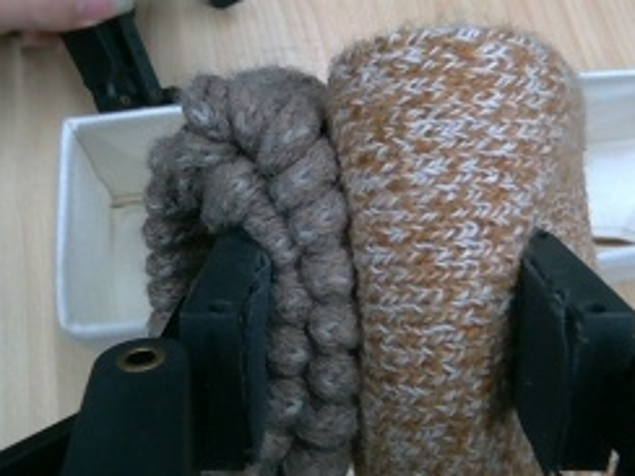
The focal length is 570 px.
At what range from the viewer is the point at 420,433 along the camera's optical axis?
87 mm

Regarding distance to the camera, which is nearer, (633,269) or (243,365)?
(243,365)

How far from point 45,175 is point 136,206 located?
59mm

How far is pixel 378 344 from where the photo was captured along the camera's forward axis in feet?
0.29

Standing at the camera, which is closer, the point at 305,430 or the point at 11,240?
the point at 305,430

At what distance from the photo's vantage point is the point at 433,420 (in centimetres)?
8.7

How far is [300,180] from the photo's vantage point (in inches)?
3.64

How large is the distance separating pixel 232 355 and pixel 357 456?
3.6 centimetres

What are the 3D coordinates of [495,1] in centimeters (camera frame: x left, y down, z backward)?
(-13.7, -18.2, -42.6)

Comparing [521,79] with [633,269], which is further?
[633,269]

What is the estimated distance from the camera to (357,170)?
0.09 m

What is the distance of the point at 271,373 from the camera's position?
0.10 m

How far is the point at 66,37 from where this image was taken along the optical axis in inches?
11.60

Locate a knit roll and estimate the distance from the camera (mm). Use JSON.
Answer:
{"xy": [454, 238], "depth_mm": 85}

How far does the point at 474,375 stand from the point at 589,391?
0.056ft

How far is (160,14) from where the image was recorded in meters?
0.38

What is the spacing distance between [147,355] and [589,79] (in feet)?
0.96

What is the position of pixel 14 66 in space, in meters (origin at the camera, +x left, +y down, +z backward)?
(0.190, -0.108, -0.355)
